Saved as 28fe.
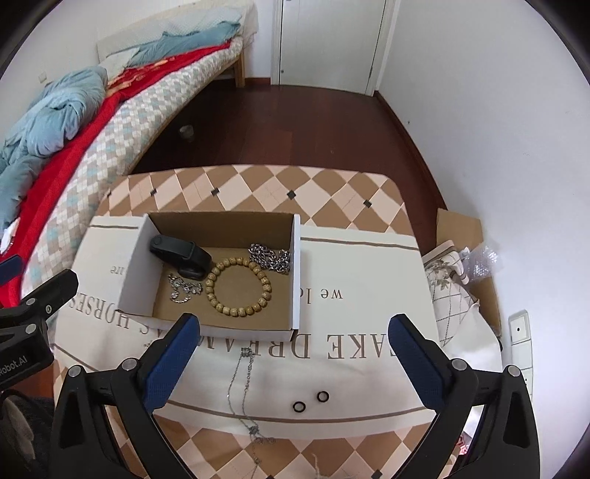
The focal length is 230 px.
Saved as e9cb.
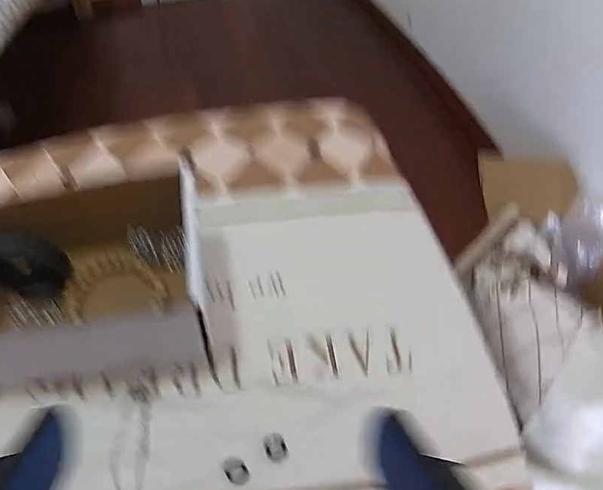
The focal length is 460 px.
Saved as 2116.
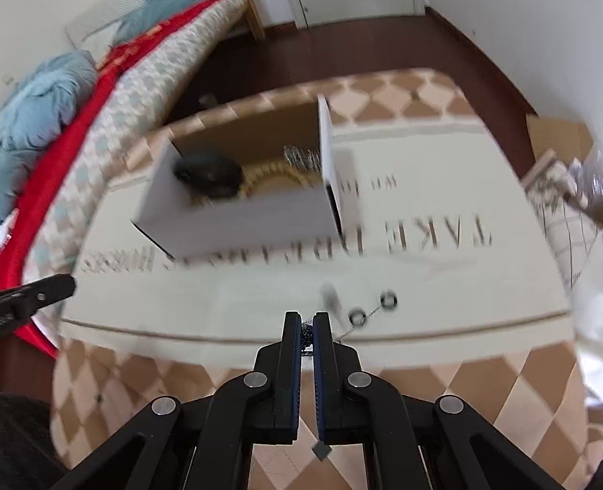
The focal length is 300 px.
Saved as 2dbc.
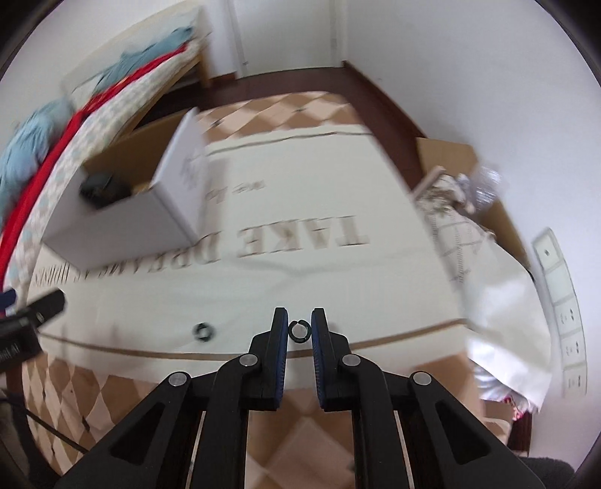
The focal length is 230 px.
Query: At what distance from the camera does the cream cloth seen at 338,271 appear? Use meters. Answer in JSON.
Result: {"answer_m": 0.165}
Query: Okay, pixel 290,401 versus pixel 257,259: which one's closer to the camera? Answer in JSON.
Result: {"answer": "pixel 290,401"}
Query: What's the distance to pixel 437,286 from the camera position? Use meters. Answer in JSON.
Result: {"answer_m": 0.152}
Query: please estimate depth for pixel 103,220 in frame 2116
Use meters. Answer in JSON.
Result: {"answer_m": 0.381}
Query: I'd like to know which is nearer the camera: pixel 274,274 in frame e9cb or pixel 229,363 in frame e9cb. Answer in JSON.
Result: {"answer": "pixel 229,363 in frame e9cb"}
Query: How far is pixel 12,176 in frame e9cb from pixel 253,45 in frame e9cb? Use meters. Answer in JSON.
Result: {"answer_m": 1.338}
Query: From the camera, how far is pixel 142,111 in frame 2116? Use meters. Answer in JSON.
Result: {"answer_m": 0.598}
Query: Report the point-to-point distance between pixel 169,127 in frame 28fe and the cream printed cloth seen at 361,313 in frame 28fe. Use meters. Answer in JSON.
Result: {"answer_m": 1.656}
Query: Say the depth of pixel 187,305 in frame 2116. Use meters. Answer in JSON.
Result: {"answer_m": 0.266}
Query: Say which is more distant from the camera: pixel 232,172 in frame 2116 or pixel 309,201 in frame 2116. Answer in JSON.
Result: {"answer": "pixel 232,172 in frame 2116"}
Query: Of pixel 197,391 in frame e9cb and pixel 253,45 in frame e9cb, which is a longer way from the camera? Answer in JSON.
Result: {"answer": "pixel 253,45 in frame e9cb"}
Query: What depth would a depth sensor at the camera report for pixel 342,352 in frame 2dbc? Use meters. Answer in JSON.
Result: {"answer_m": 0.080}
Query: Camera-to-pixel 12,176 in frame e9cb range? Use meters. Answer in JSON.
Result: {"answer_m": 0.409}
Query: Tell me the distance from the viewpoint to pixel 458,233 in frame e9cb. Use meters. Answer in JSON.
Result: {"answer_m": 1.029}
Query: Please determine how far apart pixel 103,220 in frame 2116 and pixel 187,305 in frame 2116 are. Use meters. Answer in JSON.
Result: {"answer_m": 0.247}
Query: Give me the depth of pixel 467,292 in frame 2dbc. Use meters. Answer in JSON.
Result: {"answer_m": 0.390}
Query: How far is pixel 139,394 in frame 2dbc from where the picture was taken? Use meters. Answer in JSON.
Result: {"answer_m": 0.124}
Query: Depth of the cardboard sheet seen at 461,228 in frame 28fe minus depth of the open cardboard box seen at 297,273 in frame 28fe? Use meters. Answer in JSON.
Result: {"answer_m": 0.413}
